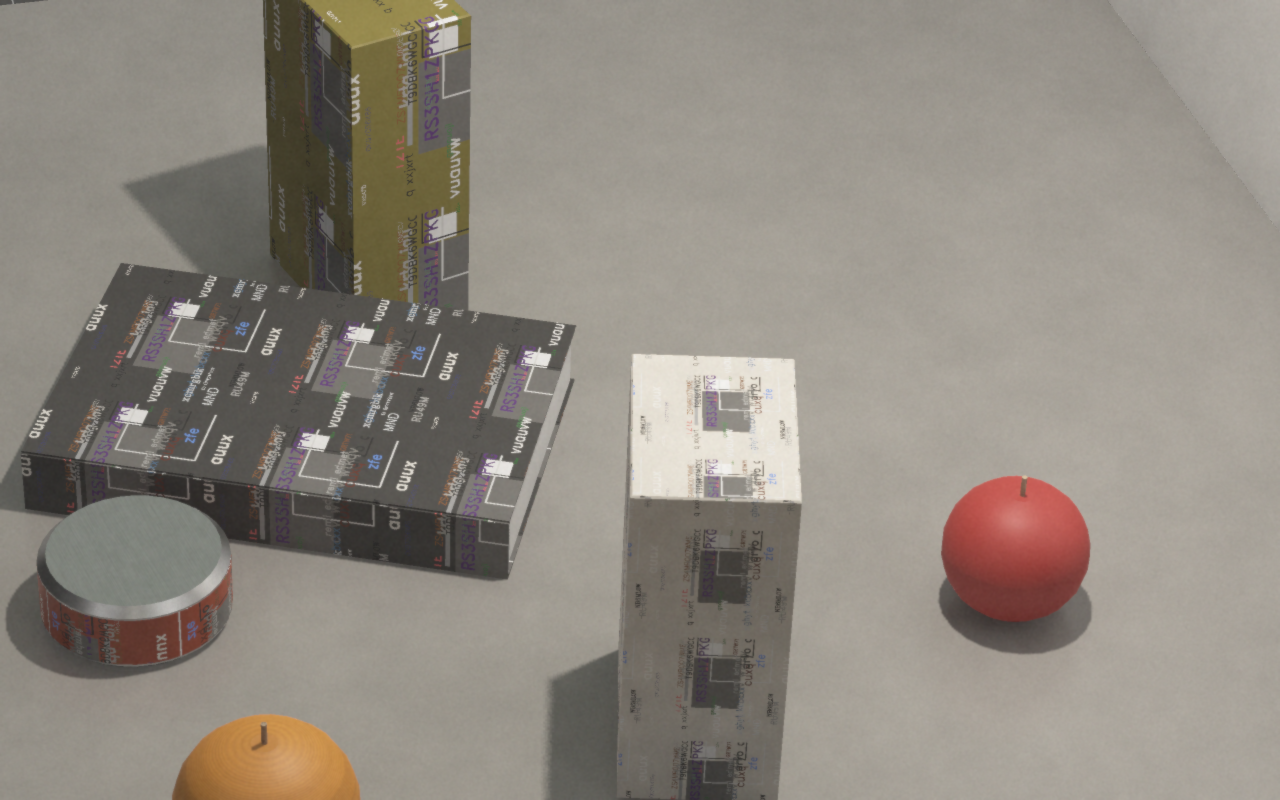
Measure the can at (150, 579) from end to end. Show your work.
True span ≈ 8.3 cm
Edges: (39, 588), (231, 573)
Span in pixels = √((231 - 39)² + (588 - 573)²) = 193 px
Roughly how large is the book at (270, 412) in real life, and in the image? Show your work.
True span ≈ 23.2 cm
Edges: (58, 381), (549, 453)
Span in pixels = √((549 - 58)² + (453 - 381)²) = 496 px
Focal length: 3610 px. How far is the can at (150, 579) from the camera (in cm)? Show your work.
Depth = focal length × true span / span in pixels = 3610 × 8.3 / 193 = 155.2 cm
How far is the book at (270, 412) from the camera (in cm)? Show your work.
Depth = focal length × true span / span in pixels = 3610 × 23.2 / 496 = 168.9 cm
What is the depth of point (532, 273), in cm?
183.3
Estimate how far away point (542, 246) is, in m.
1.853
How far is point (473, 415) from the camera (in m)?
1.681
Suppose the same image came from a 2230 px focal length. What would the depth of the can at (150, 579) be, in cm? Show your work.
Depth = focal length × true span / span in pixels = 2230 × 8.3 / 193 = 95.9 cm
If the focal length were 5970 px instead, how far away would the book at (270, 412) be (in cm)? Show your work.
Depth = focal length × true span / span in pixels = 5970 × 23.2 / 496 = 279.2 cm
